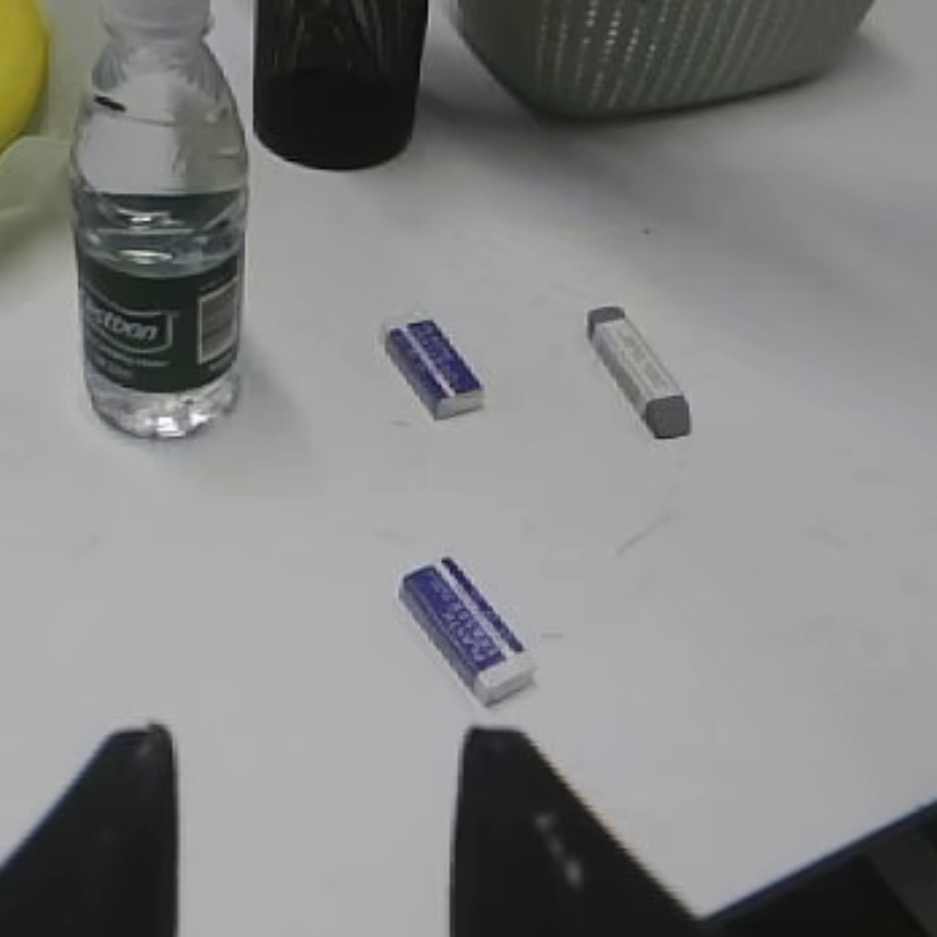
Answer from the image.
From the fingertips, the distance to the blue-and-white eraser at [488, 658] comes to 30.5 centimetres.
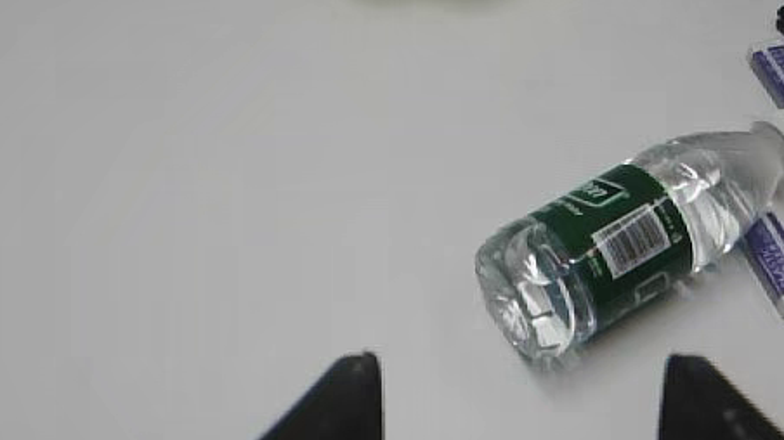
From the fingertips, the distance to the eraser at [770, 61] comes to 39.9 centimetres.
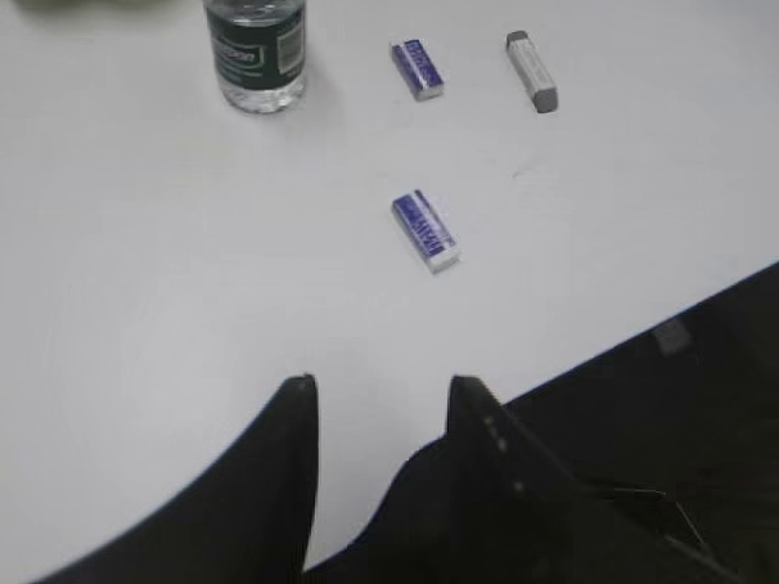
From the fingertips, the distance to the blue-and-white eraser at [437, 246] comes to 25.5 centimetres.
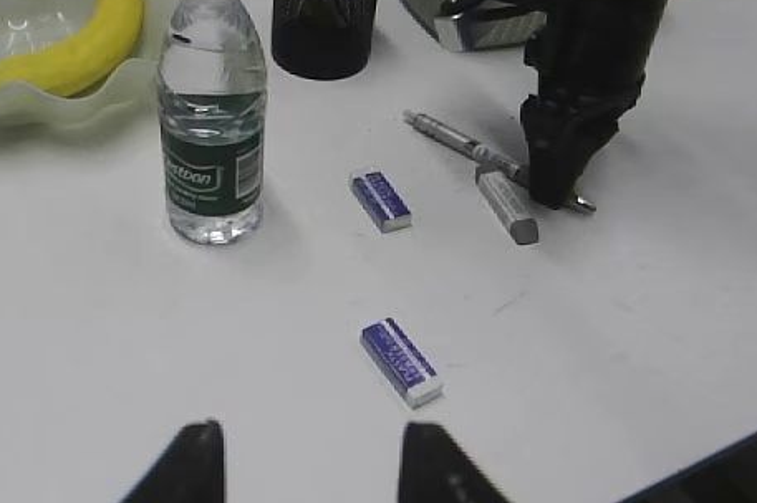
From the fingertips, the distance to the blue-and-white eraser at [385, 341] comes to 31.5 centimetres.
